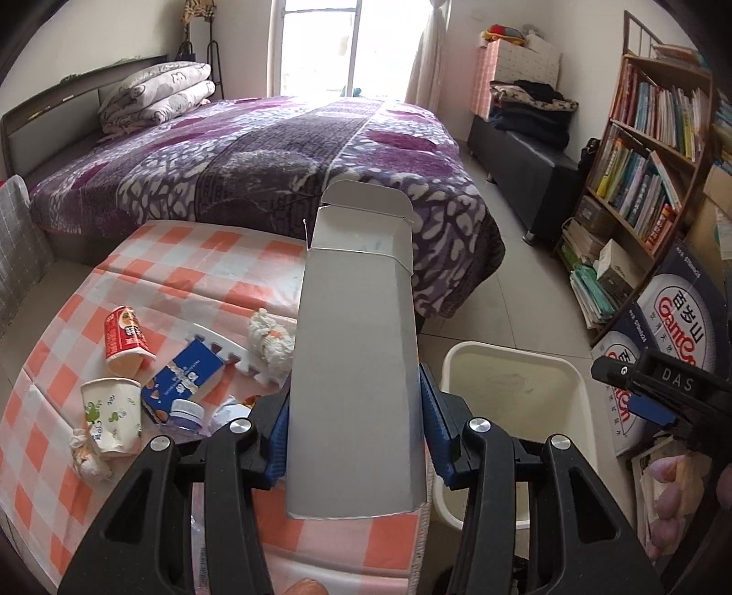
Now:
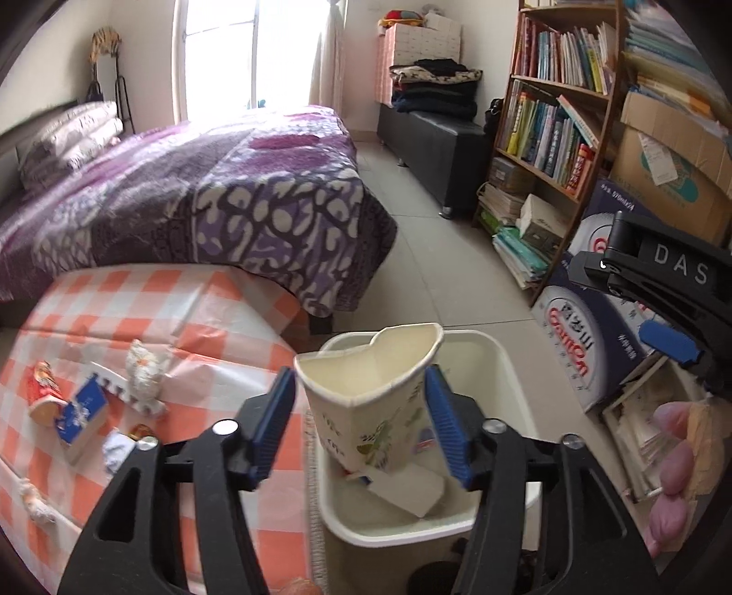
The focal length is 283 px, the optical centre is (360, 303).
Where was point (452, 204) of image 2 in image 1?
[536, 231]
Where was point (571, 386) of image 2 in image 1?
[610, 429]
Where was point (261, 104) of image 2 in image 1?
[356, 93]
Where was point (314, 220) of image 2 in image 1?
[443, 229]
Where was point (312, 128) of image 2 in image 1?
[424, 132]
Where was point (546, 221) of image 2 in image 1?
[621, 269]
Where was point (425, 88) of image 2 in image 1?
[523, 110]
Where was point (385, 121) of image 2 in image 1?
[477, 133]
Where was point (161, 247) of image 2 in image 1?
[279, 218]
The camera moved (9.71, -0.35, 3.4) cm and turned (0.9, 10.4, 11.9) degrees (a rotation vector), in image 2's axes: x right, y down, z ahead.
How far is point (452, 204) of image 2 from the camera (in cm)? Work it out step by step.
Same point in image 1: (536, 231)
Lens distortion: too large to triangulate
Depth by eye ≈ 106.4 cm
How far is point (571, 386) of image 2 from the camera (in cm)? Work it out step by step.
Same point in image 1: (610, 429)
Lens distortion: too large to triangulate
Depth by eye ≈ 56.7 cm
